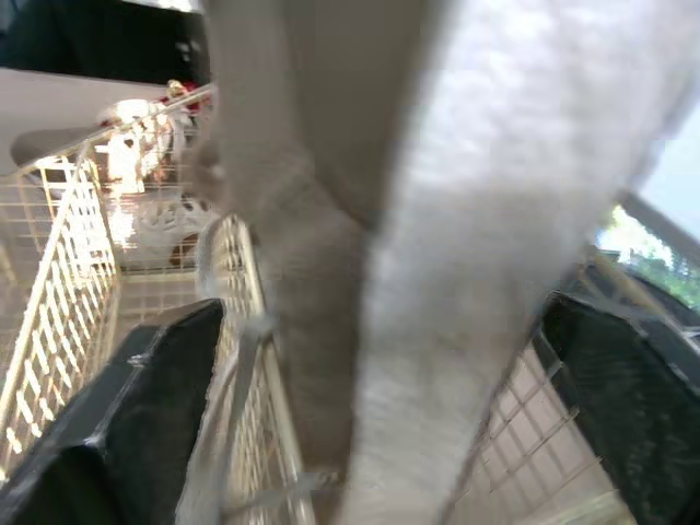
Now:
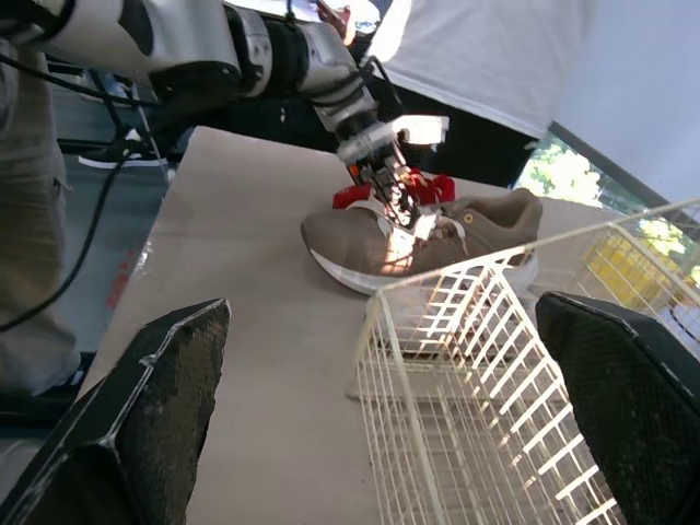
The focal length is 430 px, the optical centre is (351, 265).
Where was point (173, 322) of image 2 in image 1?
on the gripper
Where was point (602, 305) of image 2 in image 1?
on the gripper
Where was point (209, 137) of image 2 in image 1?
out of view
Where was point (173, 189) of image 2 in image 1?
out of view
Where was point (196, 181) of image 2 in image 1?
out of view
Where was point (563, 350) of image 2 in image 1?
on the gripper
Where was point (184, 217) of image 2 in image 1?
out of view
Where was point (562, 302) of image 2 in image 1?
on the gripper
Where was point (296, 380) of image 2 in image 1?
out of view
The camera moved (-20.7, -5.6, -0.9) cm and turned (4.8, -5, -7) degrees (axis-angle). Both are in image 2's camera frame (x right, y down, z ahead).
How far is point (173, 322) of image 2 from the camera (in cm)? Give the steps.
Same point in image 1: it moves with the camera, so can't triangulate
Depth ~ 7.9 cm
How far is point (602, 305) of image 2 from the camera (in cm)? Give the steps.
Same point in image 1: it moves with the camera, so can't triangulate
Depth ~ 8.4 cm
